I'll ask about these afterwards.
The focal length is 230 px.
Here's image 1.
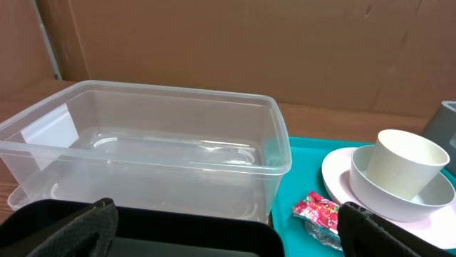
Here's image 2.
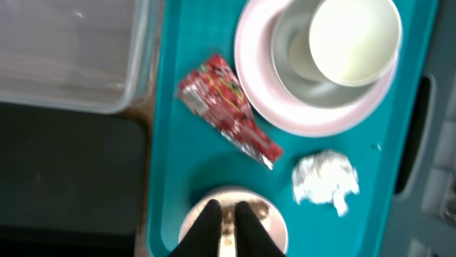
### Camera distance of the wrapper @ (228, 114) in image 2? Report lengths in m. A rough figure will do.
about 0.26 metres

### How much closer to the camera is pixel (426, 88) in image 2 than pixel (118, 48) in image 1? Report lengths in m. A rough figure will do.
0.33 metres

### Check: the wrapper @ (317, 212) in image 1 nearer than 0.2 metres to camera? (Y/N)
N

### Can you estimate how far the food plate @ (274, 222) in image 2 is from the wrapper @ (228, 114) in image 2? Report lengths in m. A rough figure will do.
about 0.13 metres

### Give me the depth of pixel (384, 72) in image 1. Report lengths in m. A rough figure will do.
about 0.55 metres

